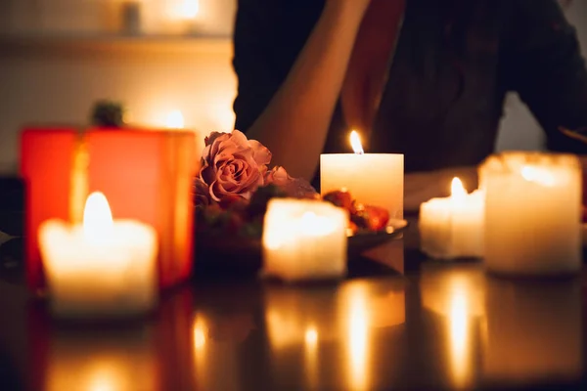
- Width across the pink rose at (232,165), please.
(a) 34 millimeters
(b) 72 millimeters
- b
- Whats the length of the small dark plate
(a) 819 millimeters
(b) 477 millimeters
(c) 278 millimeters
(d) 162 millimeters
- d
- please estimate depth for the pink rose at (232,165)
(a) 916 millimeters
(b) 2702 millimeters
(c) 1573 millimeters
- a
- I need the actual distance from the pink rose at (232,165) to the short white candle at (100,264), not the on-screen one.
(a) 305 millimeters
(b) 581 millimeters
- a
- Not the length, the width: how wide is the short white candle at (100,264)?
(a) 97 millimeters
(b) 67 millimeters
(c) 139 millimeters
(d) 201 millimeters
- b
